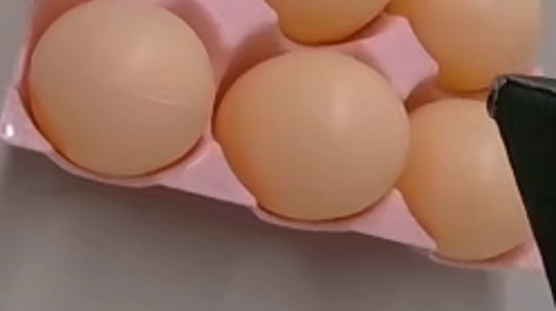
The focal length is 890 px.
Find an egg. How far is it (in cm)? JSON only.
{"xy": [312, 126], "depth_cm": 19.1}
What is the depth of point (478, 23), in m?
0.223
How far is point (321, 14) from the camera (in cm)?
21.9
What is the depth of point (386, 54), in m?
0.218
